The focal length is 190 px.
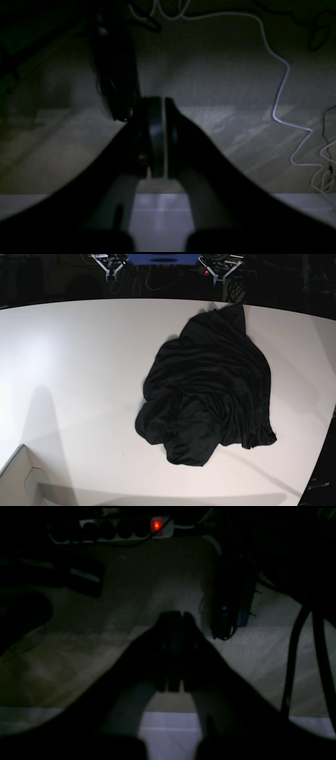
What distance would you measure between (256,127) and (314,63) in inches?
11.34

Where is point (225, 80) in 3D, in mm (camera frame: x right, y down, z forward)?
(191, -153, 655)

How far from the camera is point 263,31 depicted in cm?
56.2

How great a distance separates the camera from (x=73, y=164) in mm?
942

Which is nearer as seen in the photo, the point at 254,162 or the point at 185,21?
the point at 185,21

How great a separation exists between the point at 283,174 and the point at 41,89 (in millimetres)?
1193

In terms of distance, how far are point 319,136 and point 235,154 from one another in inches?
14.65

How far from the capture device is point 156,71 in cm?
62.0

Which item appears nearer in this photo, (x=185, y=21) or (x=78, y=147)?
(x=185, y=21)

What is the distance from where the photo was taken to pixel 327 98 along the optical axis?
0.734m

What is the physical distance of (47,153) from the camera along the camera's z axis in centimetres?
88.6

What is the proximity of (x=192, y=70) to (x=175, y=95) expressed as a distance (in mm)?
107

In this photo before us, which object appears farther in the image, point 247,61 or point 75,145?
point 75,145

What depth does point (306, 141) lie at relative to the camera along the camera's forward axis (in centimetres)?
87.7

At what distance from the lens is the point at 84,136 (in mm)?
828

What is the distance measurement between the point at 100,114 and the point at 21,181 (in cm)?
67.4

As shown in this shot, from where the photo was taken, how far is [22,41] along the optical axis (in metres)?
0.173

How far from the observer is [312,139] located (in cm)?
87.0

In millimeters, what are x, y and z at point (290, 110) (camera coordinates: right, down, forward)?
(476, -58, 760)

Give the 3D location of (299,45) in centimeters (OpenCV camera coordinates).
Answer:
(40.2, -24.7, 59.6)

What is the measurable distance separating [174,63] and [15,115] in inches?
26.50
